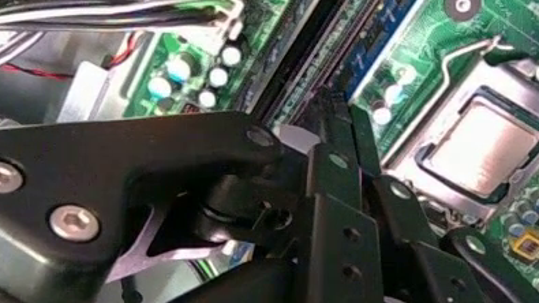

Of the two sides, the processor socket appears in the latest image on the right.
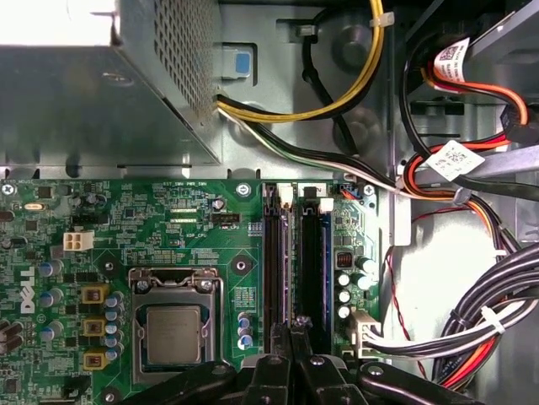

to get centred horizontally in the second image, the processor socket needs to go right.
